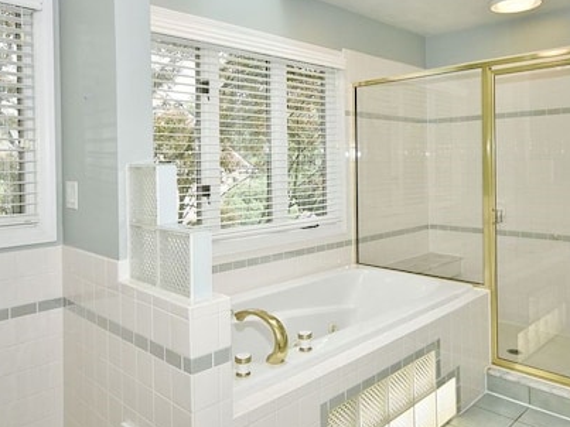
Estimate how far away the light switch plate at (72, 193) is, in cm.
197.4
